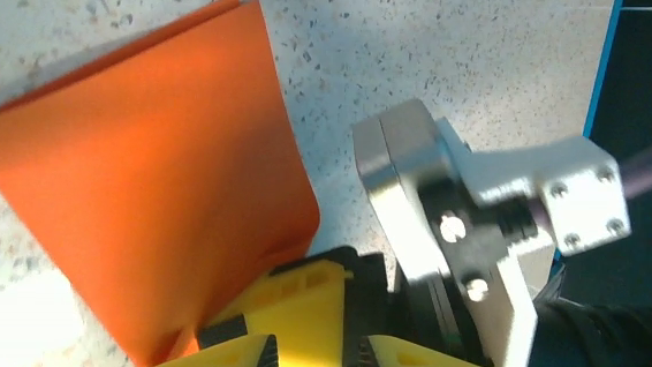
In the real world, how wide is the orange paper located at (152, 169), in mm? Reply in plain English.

Side to side, the width of the orange paper located at (152, 169) is about 97 mm.

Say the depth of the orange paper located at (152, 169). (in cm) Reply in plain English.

The orange paper located at (152, 169) lies at roughly 14.4 cm from the camera.

